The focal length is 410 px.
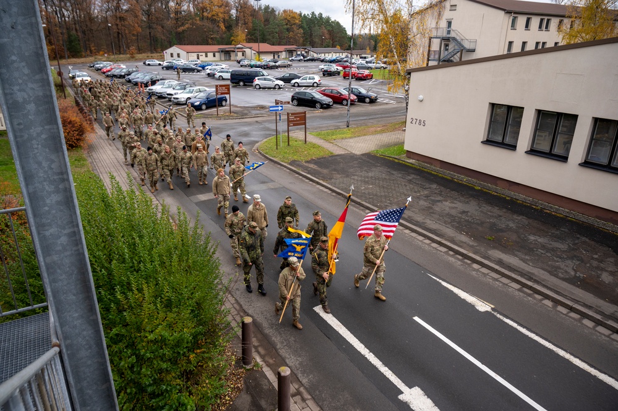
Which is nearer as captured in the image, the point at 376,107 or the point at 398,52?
the point at 398,52

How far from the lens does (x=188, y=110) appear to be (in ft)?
81.2

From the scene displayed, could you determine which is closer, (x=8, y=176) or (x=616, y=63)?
(x=616, y=63)

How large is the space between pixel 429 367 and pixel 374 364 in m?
0.93

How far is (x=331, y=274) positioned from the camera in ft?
29.4

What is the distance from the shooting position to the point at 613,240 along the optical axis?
11594 mm

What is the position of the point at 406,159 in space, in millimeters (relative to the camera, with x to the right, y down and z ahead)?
(4658, -2225, 19594)

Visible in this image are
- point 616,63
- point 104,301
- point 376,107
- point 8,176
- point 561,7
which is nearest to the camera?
point 104,301

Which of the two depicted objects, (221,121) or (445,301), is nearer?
(445,301)

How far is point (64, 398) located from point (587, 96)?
14.8 meters

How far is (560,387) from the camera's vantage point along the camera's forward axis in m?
6.70

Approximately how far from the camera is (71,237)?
2.97m

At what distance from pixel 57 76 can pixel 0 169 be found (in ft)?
162

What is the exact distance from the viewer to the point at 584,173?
12.9 metres

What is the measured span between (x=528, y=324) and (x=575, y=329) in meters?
0.91

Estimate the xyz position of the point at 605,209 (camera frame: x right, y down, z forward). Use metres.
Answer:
(9.16, 0.13, 12.62)

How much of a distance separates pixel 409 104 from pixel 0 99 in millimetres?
18091

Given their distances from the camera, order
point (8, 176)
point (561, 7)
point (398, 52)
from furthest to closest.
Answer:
point (561, 7), point (398, 52), point (8, 176)

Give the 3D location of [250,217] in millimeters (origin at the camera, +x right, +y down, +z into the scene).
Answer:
(-1490, 301, 10469)

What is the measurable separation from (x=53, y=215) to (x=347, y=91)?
3917 centimetres

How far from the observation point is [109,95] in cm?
3014

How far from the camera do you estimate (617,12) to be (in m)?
22.2

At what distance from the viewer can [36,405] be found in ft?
7.22
